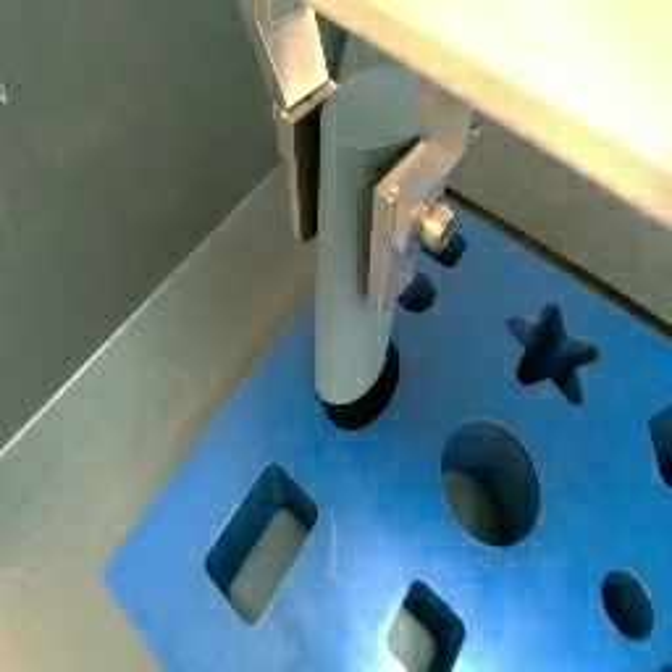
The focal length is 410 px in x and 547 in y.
Give me the direct distance from pixel (570, 552) to pixel (484, 526). [millimeters] Just the number. -> 56
I'd like to know the distance between pixel (563, 618) and pixel (292, 489). [millimeters] Just the number. -> 116
Looking at this photo, is pixel (497, 169) or pixel (568, 101) farther from where the picture was taken? -> pixel (497, 169)
Would you say pixel (484, 526) lies more than 400 mm from where the camera is? Return a boolean. -> False
From the camera, how far is pixel (568, 489)? [millimeters] Just the number. -> 178
Pixel (292, 489) is it farther from camera than pixel (563, 618)? Return a boolean. -> True
What's the distance from my viewpoint to pixel (570, 552)? [millimeters] Just the number. -> 167
How far off is pixel (568, 489) from pixel (568, 101)? [millimeters] Just the number. -> 156
